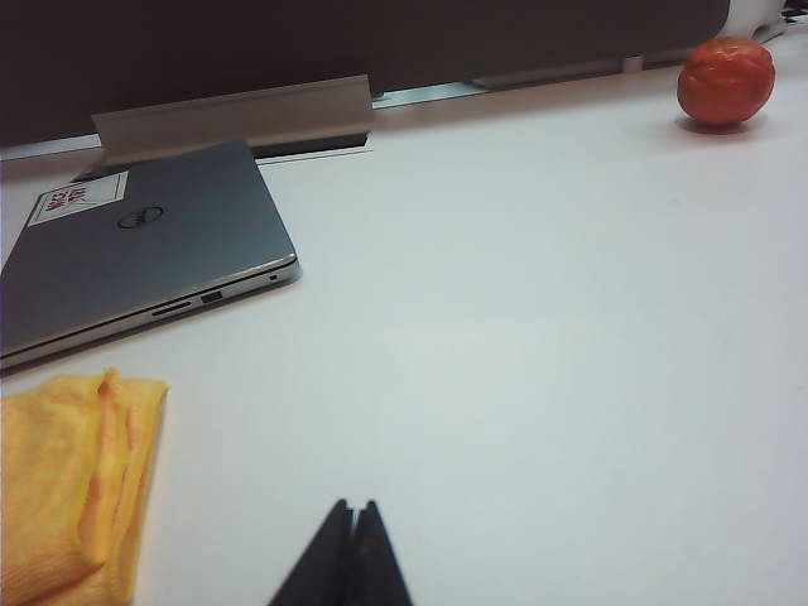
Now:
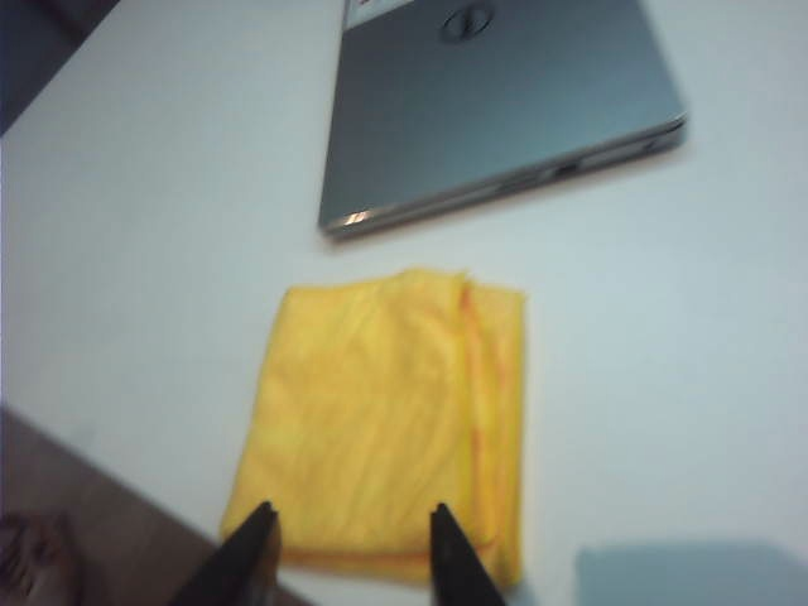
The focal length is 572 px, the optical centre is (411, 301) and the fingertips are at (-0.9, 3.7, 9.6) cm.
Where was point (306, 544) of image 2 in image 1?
out of view
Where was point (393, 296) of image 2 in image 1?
[32, 397]
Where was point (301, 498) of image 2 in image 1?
out of view
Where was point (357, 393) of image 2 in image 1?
out of view
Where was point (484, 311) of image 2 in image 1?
[122, 394]
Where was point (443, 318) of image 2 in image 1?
[79, 404]
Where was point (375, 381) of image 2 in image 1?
out of view
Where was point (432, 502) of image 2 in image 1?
[39, 544]
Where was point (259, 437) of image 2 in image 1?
out of view
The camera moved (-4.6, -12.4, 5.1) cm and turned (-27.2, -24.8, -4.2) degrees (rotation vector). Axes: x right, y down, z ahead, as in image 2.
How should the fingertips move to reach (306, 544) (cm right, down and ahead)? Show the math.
Same point in image 1: out of view, so can't triangulate
Depth by eye ≈ 26.6 cm
Right of the camera = (x − centre x) × depth / focal length = (306 − 411) × 26.6 / 572 = -4.9 cm
Down from the camera = (y − centre y) × depth / focal length = (544 − 301) × 26.6 / 572 = 11.3 cm
Offset = (right, down, depth) − fingertips = (-4.9, 11.3, 26.6) − (-0.9, 3.7, 9.6) = (-4.0, 7.6, 17.0) cm
Would closing now pinch that exact spot? no
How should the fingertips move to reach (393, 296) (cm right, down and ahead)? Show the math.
Same point in image 1: (32, 397)
Lens distortion: small
With the camera's turn undone = (32, 397) rotated by (27.2, 24.8, 4.2) degrees = (322, 105)
Parallax in y = 105 − 296 = -191 px
Pixels from centre = 105 − 301 = -196 px
Depth = (focal length × move down − pixels from centre × move ahead) / parallax = (572 × (-12.4) − (-196) × 5.1) / (-191) = (-7092.8 − (-999.6)) / (-191) = -6093.2 / (-191) = 31.9 cm
Right of the camera = (x − centre x) × depth / focal length = (393 − 411) × 31.9 / 572 = -1.0 cm
Down from the camera = (y − centre y) × depth / focal length = (296 − 301) × 31.9 / 572 = -0.3 cm
Offset = (right, down, depth) − fingertips = (-1.0, -0.3, 31.9) − (-0.9, 3.7, 9.6) = (-0.1, -4.0, 22.3) cm
Would closing now pinch that exact spot? no
